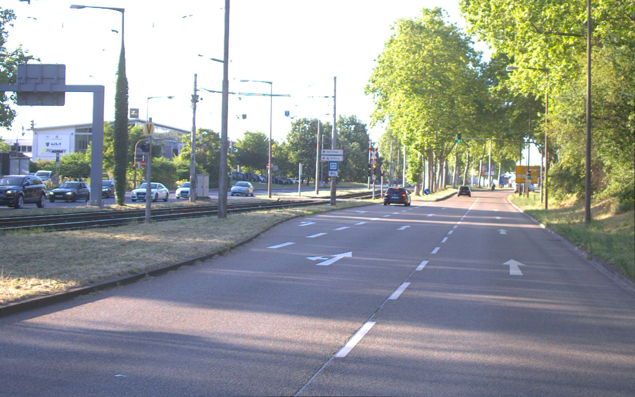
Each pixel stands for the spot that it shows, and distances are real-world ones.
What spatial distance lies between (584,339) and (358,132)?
5858 cm

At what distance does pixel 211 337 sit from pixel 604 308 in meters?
6.83

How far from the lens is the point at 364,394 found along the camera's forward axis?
843 cm

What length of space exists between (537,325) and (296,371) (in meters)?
4.98

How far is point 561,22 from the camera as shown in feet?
189

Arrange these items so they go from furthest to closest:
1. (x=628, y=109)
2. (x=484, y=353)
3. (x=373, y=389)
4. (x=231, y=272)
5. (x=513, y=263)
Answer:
(x=628, y=109), (x=513, y=263), (x=231, y=272), (x=484, y=353), (x=373, y=389)

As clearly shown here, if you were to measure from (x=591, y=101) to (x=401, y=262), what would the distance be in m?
27.8

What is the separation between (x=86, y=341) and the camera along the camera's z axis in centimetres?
1062

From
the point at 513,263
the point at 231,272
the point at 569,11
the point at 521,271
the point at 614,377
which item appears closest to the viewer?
the point at 614,377

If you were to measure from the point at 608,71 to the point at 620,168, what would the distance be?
38.5 feet

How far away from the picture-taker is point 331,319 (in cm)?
1329

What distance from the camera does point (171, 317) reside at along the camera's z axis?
503 inches

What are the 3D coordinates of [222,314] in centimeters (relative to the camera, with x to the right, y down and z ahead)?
(-110, 140, 1333)

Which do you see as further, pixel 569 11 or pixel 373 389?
pixel 569 11

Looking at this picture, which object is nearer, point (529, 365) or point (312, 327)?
point (529, 365)

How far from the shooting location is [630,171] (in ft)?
165

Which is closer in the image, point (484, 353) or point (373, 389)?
point (373, 389)

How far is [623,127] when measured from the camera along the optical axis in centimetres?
4967

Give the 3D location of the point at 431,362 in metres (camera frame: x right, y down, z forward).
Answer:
(1.06, 1.51, 10.32)

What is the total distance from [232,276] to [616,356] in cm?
893

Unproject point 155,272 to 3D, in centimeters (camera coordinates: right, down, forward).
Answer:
(-252, 123, 1786)

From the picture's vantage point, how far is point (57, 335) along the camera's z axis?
1094 centimetres

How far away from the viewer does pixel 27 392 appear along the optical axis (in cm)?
803
